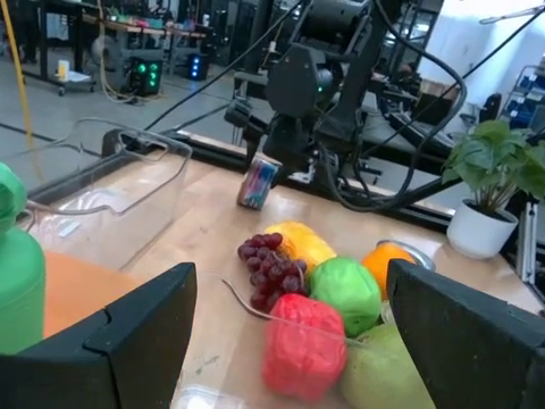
The z-distance from the camera to the point at (226, 364) is 32.2 cm.
Out of the point at (15, 312) and the point at (500, 314), closest to the camera is the point at (500, 314).
The point at (287, 323) appears at a camera distance of 29.7 cm.
For the point at (312, 250) versus the point at (193, 64), the deeper object is the point at (193, 64).
A straight line from the point at (15, 312) to the point at (193, 64) would be 565.0 cm long.
